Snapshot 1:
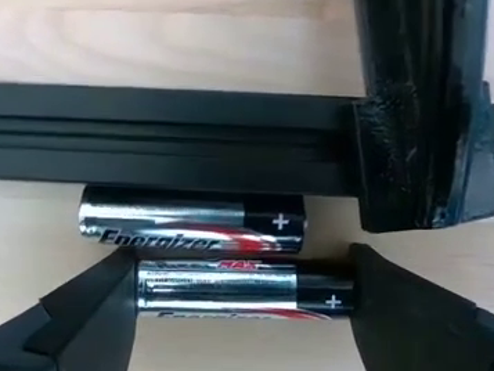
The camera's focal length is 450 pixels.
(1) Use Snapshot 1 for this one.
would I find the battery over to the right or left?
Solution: left
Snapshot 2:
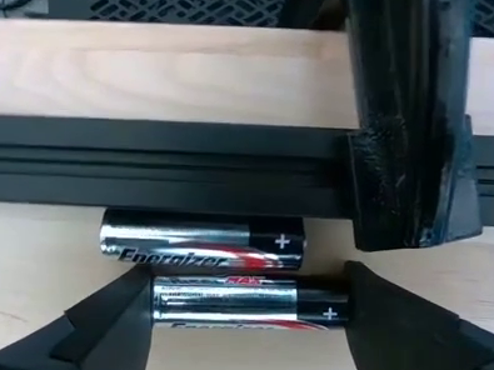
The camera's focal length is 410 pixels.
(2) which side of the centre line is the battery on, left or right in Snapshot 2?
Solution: left
